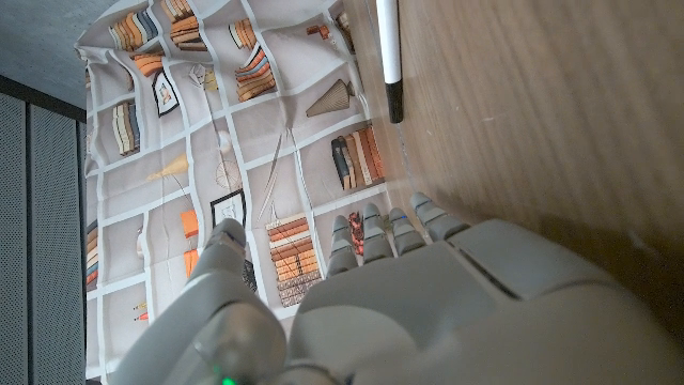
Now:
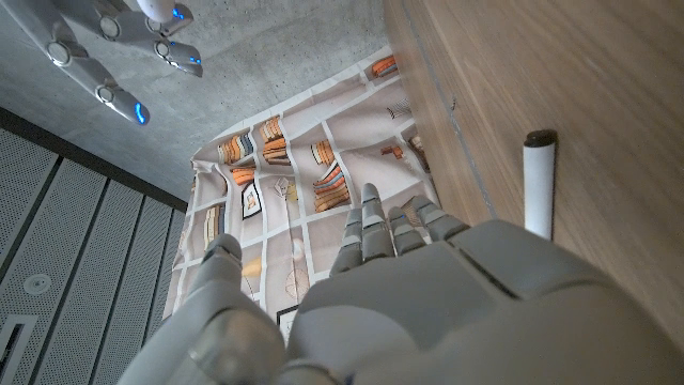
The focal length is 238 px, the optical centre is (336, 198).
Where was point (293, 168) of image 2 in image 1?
[210, 54]
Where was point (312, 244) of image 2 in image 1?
[239, 135]
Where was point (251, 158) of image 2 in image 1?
[157, 43]
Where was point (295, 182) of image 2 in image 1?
[214, 70]
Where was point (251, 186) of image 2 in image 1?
[162, 76]
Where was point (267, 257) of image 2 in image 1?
[193, 152]
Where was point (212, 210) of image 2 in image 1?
[119, 108]
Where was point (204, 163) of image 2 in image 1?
[94, 49]
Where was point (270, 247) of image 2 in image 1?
[195, 142]
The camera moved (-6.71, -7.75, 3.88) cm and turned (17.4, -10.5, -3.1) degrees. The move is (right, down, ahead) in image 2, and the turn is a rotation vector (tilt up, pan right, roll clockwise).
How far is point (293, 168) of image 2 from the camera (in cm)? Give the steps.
Match in image 1: (210, 54)
Lens distortion: small, but non-square pixels can throw off triangulation
Depth: about 82.0 cm
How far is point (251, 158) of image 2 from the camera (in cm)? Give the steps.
Match in image 1: (157, 43)
Lens distortion: small, but non-square pixels can throw off triangulation
Depth: about 91.5 cm
